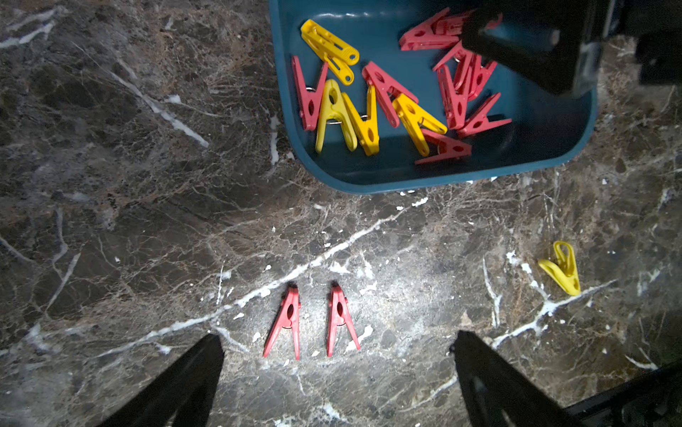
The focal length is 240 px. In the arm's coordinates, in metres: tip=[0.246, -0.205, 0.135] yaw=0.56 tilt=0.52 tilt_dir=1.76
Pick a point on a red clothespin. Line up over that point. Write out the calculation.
Red clothespin: at (287, 319)
Where the gripper would land: (307, 269)
Gap right in the image ≈ -0.017 m
Gap up in the image ≈ -0.035 m
Image right, in the arm's axes = (cos(yaw), sin(yaw)) = (cos(0.56), sin(0.56)) = (0.847, 0.531)
Image up, in the arm's axes = (-sin(yaw), cos(yaw)) = (-0.531, 0.847)
Move = gap right · image right + gap up · image up = -0.017 · (0.847, 0.531) + (-0.035) · (-0.531, 0.847) = (0.004, -0.039) m
Goal = tip + move = (0.246, -0.205) + (0.004, -0.039) = (0.250, -0.244) m
Length of the move = √(0.004² + (-0.039)²) = 0.039 m
Lined up before the move (within 0.02 m)? 0.039 ≥ 0.02, so no
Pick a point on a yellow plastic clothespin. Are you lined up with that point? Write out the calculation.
Yellow plastic clothespin: at (564, 272)
Where the gripper would land: (307, 269)
Gap right in the image ≈ 0.276 m
Gap up in the image ≈ -0.014 m
Image right, in the arm's axes = (cos(yaw), sin(yaw)) = (cos(0.56), sin(0.56)) = (0.847, 0.531)
Image up, in the arm's axes = (-sin(yaw), cos(yaw)) = (-0.531, 0.847)
Move = gap right · image right + gap up · image up = 0.276 · (0.847, 0.531) + (-0.014) · (-0.531, 0.847) = (0.241, 0.135) m
Goal = tip + move = (0.246, -0.205) + (0.241, 0.135) = (0.487, -0.070) m
Length of the move = √(0.241² + 0.135²) = 0.276 m
Lined up (within 0.02 m)? 0.276 ≥ 0.02, so no
